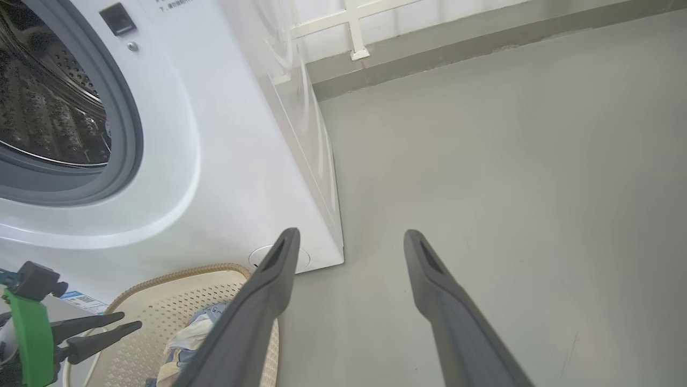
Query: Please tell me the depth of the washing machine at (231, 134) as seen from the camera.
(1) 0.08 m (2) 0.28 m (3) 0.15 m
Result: (2) 0.28 m
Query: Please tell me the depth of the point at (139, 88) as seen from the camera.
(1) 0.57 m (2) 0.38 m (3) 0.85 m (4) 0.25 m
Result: (4) 0.25 m
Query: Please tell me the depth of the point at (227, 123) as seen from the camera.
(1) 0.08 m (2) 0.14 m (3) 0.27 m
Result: (3) 0.27 m
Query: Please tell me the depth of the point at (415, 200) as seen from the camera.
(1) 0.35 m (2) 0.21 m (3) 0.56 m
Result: (3) 0.56 m
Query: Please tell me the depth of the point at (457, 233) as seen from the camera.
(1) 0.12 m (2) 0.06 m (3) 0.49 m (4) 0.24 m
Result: (3) 0.49 m
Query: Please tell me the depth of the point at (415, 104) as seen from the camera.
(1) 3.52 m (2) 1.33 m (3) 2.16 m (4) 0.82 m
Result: (4) 0.82 m
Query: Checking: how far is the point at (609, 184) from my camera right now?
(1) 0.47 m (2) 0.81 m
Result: (1) 0.47 m
